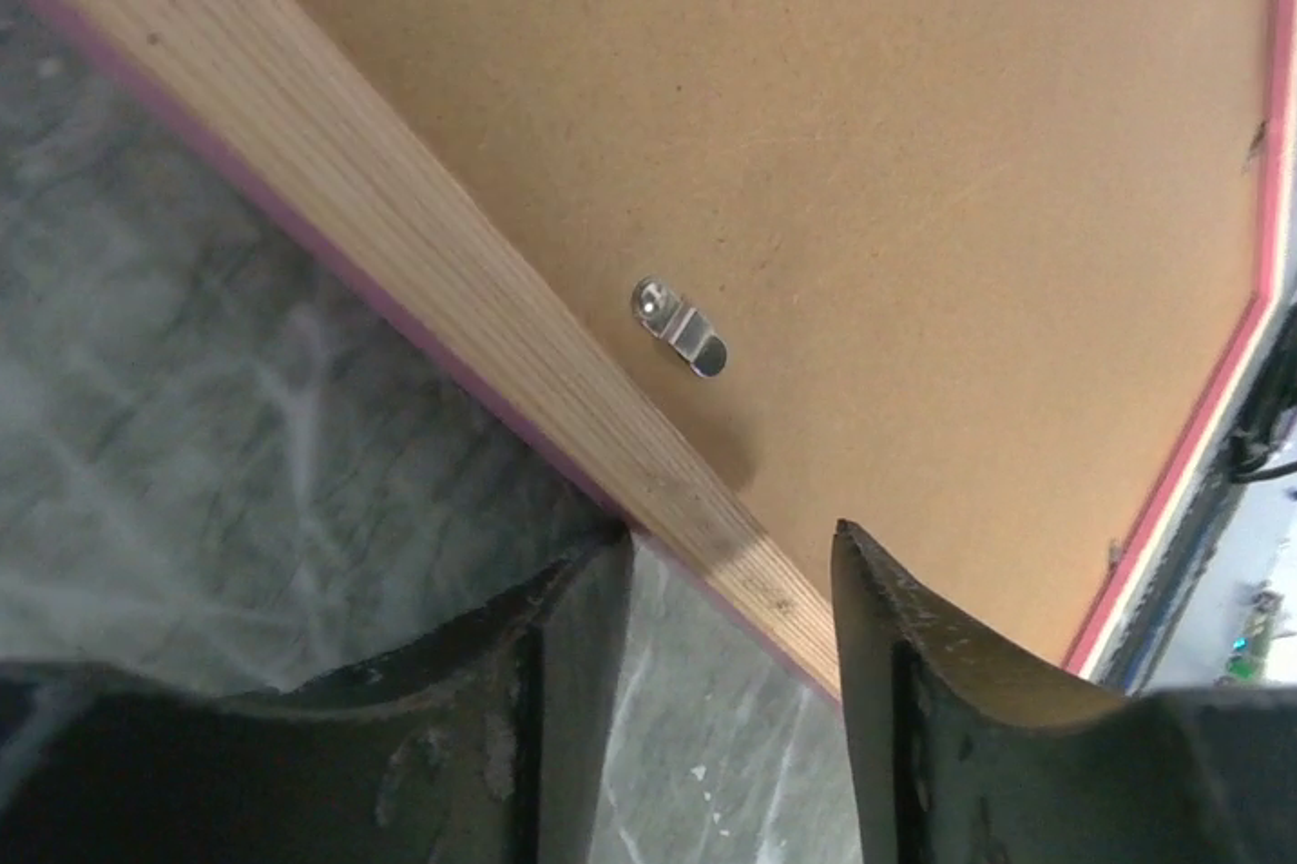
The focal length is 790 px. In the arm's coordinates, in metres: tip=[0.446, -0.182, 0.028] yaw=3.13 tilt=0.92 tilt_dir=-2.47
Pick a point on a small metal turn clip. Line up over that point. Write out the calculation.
Small metal turn clip: at (683, 328)
Where the gripper would land: (706, 520)
Offset right in the image: about 0.000 m
Offset up in the image: about 0.038 m
Image right, in the arm's axes = (cos(yaw), sin(yaw)) = (cos(3.13), sin(3.13)) = (-1.000, 0.012)
Image up, in the arm's axes = (-sin(yaw), cos(yaw)) = (-0.012, -1.000)
Move = offset right * image right + offset up * image up = 0.000 * (-1.000, 0.012) + 0.038 * (-0.012, -1.000) = (0.000, -0.038) m
New position = tip + move = (0.446, -0.182) + (0.000, -0.038) = (0.446, -0.220) m
Distance to move = sqrt(0.000^2 + (-0.038)^2) = 0.038 m
Lined up before the move (within 0.02 m)? 0.038 >= 0.02, so no
